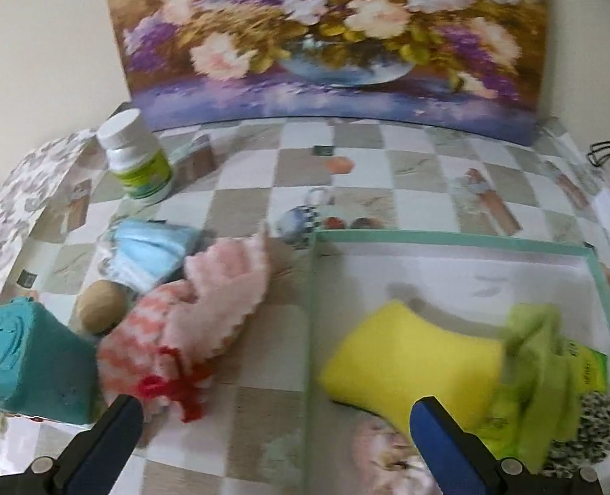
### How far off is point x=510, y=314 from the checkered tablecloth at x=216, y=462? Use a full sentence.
The vector from the checkered tablecloth at x=216, y=462 to point x=510, y=314 has a length of 257 mm.

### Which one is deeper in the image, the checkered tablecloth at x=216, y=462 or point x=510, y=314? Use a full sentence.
Looking at point x=510, y=314 and the checkered tablecloth at x=216, y=462, the one further back is point x=510, y=314.

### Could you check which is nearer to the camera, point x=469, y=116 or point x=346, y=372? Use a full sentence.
Out of point x=469, y=116 and point x=346, y=372, closest to the camera is point x=346, y=372.

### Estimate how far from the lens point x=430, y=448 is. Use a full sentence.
Seen from the camera, point x=430, y=448 lies at a depth of 83 mm.

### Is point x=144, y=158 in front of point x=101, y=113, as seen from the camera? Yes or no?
Yes

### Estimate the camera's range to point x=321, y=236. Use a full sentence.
Seen from the camera, point x=321, y=236 lies at a depth of 251 mm.

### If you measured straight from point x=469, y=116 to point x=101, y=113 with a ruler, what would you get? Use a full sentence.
Measured point to point, point x=469, y=116 and point x=101, y=113 are 626 mm apart.

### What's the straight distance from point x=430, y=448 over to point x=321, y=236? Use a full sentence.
The distance of point x=430, y=448 from point x=321, y=236 is about 185 mm.

